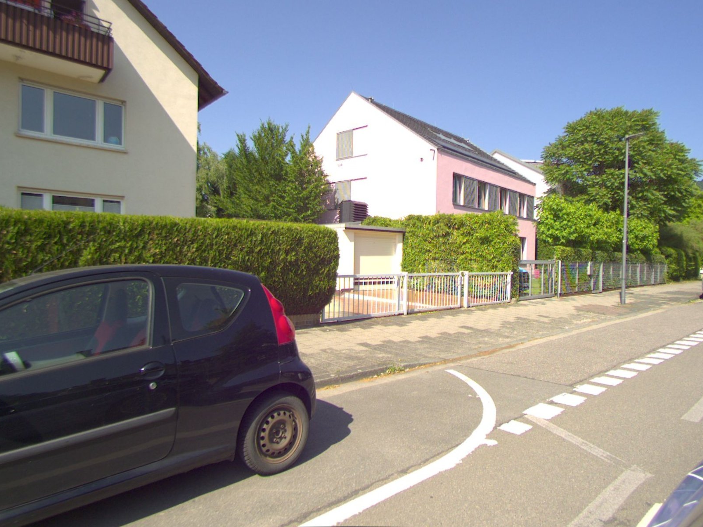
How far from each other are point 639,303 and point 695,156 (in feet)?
59.0

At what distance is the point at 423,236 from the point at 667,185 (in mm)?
18969

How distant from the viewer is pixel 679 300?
57.3 ft

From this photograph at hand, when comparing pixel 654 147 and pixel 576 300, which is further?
pixel 654 147

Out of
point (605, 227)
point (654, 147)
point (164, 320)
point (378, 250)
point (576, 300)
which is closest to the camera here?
point (164, 320)

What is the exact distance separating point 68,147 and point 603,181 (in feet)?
95.1

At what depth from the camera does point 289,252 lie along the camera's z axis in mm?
8010

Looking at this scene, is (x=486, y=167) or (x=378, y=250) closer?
(x=378, y=250)

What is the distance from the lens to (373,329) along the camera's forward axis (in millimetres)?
8904

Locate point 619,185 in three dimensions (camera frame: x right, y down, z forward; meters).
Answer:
(16.57, -4.60, 26.87)

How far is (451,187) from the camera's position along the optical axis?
74.0 feet

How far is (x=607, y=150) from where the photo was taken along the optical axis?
27476 mm

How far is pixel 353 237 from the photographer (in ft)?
54.1

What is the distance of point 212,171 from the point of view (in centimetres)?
3694

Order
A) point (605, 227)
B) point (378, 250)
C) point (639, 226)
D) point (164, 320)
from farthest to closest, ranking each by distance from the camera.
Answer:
point (639, 226) > point (605, 227) > point (378, 250) > point (164, 320)

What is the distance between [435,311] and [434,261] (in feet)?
18.3

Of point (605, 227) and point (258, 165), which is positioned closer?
point (605, 227)

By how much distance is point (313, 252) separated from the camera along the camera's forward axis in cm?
839

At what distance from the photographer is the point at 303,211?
26.0m

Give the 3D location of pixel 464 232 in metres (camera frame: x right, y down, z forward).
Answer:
(4.14, -1.09, 15.95)

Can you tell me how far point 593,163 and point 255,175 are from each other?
69.8 feet

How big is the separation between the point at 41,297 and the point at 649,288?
2601 cm

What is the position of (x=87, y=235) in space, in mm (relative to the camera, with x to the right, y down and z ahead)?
(-3611, -372, 5953)
